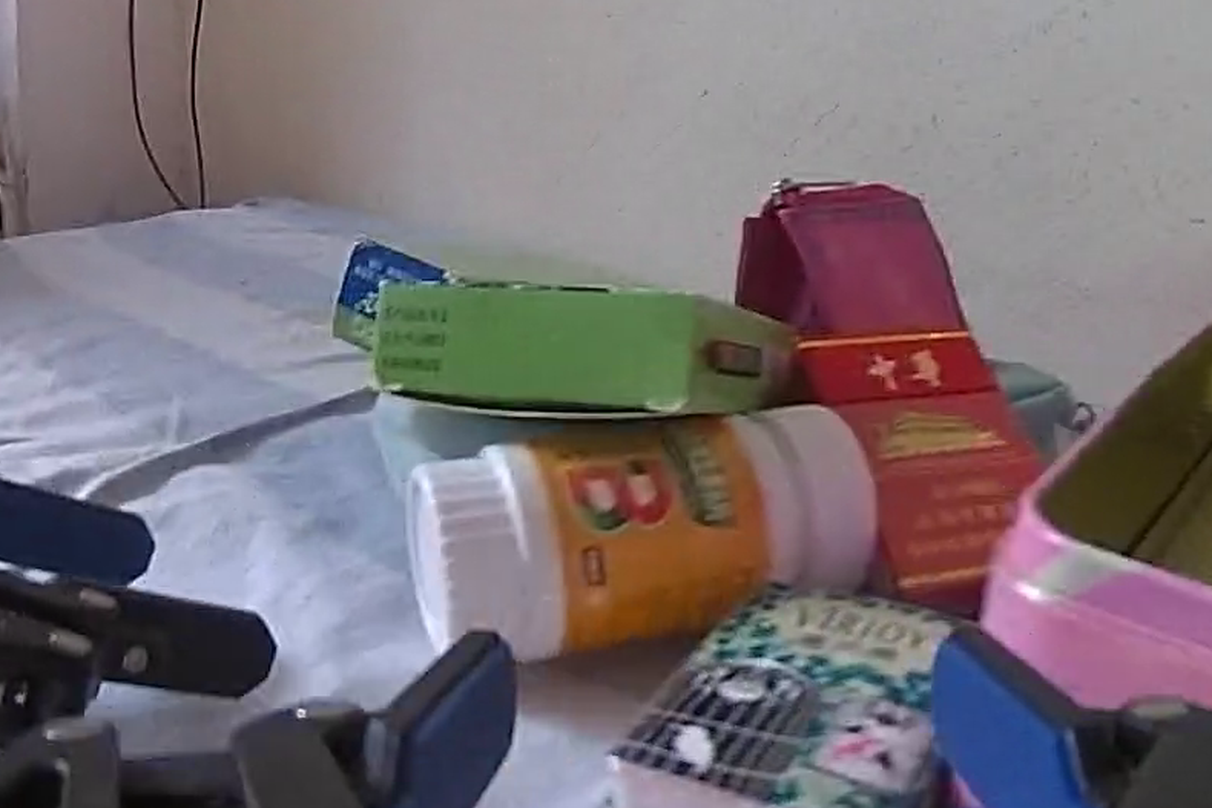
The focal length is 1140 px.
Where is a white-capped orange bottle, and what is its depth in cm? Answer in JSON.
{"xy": [635, 548], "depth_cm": 25.0}
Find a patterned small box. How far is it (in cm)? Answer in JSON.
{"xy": [789, 747], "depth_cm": 20.2}
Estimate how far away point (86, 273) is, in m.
0.55
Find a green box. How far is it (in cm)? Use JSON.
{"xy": [559, 348], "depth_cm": 25.2}
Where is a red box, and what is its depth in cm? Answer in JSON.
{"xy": [919, 456], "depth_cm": 29.9}
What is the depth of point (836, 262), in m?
0.37
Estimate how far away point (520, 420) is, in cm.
28.0
